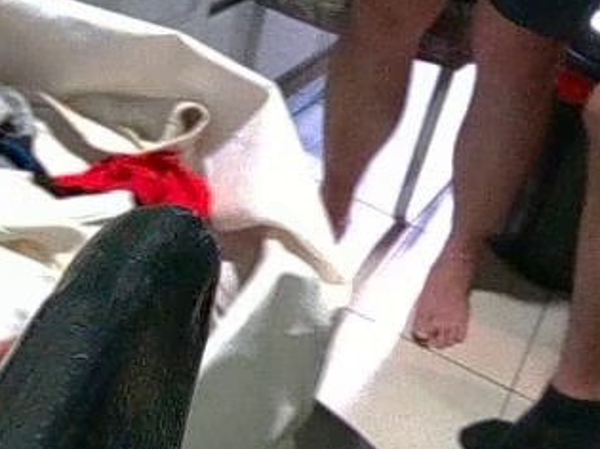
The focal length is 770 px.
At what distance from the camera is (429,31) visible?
109.2 centimetres

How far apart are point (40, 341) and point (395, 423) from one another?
1011 millimetres

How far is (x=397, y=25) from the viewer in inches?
40.11

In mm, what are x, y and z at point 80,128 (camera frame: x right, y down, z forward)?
(-145, -64, 530)

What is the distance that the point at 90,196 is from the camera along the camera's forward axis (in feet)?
1.551

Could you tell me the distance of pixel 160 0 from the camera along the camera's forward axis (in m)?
1.090

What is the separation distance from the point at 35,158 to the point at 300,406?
0.222 m

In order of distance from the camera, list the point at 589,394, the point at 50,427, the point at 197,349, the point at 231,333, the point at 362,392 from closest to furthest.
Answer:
1. the point at 50,427
2. the point at 197,349
3. the point at 231,333
4. the point at 589,394
5. the point at 362,392

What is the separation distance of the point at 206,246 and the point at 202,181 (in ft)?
1.342

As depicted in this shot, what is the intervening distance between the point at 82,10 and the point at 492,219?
2.547 ft

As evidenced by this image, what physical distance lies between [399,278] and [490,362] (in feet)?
0.661

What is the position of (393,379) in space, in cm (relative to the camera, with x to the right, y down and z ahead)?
(13.2, 21.9, 108.9)

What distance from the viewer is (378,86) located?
43.35 inches

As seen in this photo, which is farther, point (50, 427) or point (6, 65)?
point (6, 65)

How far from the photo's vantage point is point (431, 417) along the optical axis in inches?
41.34

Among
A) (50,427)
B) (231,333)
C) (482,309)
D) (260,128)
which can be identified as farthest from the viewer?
(482,309)

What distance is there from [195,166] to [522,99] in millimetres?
622

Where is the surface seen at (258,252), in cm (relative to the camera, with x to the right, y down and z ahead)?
(-2.3, 1.6, 44.4)

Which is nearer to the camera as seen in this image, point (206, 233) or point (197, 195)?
point (206, 233)

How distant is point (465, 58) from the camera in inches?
44.69

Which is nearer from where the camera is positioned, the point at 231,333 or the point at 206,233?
the point at 206,233

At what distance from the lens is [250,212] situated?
454 millimetres

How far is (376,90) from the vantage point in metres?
1.106
